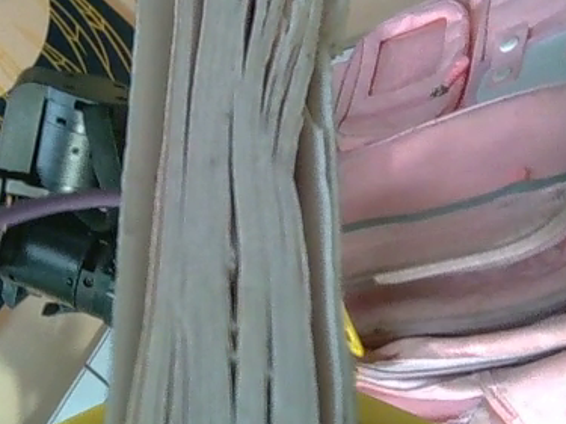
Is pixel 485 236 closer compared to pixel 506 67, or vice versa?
pixel 485 236

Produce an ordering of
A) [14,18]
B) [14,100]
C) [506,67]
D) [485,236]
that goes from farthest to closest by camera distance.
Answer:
[14,18]
[506,67]
[485,236]
[14,100]

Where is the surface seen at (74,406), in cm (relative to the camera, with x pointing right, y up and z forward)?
(-25.0, -23.4, 70.5)

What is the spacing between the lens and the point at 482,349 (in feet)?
0.990

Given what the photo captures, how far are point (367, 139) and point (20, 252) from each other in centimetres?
31.0

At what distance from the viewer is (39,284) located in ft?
1.014

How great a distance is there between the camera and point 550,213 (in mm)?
330

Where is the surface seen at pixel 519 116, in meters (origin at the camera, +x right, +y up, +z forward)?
(0.147, 0.060, 0.386)

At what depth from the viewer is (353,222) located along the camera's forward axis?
0.441 metres

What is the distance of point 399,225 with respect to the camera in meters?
0.405

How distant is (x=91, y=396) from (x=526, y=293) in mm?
537

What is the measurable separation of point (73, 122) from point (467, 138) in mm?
258

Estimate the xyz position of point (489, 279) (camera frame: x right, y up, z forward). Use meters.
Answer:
(0.112, -0.037, 0.340)

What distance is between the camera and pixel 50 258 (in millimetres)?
303

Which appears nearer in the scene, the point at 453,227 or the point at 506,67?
the point at 453,227

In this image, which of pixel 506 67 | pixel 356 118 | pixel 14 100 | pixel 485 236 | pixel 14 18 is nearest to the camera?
pixel 14 100

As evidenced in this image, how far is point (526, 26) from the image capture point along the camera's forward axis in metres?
0.453

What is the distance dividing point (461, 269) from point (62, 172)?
8.87 inches

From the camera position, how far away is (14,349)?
0.779 m

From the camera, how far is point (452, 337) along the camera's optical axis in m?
0.327

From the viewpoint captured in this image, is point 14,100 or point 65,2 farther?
point 65,2

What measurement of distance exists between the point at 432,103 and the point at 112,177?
292 mm

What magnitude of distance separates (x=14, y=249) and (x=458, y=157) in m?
0.281
